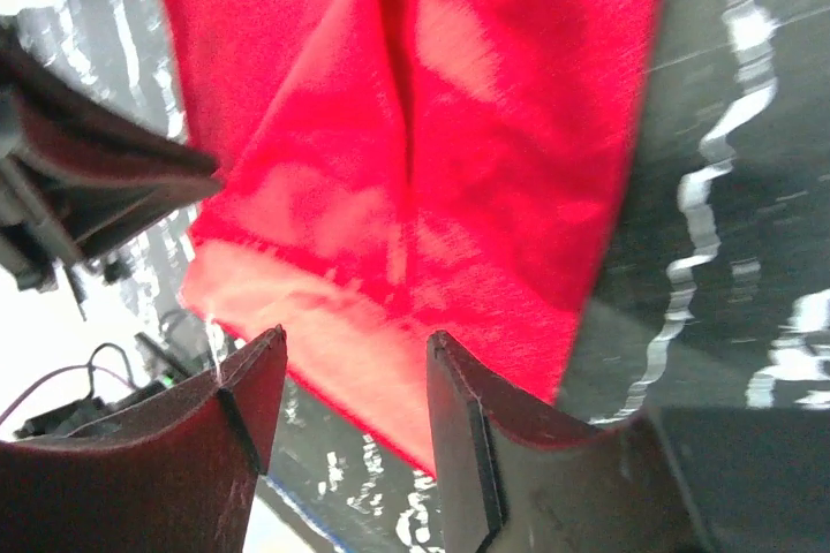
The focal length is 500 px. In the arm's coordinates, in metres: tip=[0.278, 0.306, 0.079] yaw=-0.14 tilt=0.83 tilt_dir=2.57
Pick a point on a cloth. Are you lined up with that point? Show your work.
Cloth: at (415, 123)
Spot straight below the gripper: (469, 266)
Offset right in the picture: about -0.027 m
Offset up in the picture: about 0.048 m
Picture right, in the arm's axes = (cos(yaw), sin(yaw)) = (cos(-0.14), sin(-0.14)) = (0.990, -0.140)
Picture up, in the arm's axes = (-sin(yaw), cos(yaw)) = (0.140, 0.990)
Move = offset right * picture right + offset up * picture up = -0.027 * (0.990, -0.140) + 0.048 * (0.140, 0.990) = (-0.020, 0.051) m
Target = tip + move = (0.278, 0.306) + (-0.020, 0.051) = (0.258, 0.357) m
Distance to move = sqrt((-0.020)^2 + 0.051^2) = 0.055 m
Lined up (within 0.02 m)? 0.055 >= 0.02, so no
